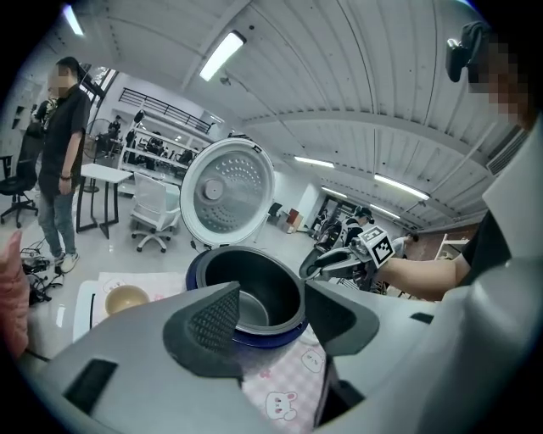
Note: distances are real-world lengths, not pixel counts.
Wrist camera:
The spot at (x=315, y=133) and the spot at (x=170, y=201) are 3.18 m apart.
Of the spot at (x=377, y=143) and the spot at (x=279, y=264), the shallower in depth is the spot at (x=279, y=264).
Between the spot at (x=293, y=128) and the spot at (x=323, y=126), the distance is 0.85 m.
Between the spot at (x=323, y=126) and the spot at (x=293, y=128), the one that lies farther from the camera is the spot at (x=293, y=128).
